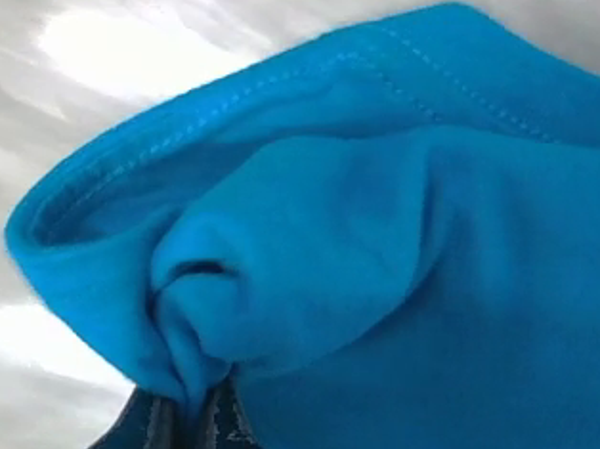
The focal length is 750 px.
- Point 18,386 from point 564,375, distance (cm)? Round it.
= 12
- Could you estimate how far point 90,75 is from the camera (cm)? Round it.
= 16
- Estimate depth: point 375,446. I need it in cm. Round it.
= 15
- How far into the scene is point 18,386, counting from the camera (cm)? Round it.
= 17
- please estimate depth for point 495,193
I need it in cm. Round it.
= 15
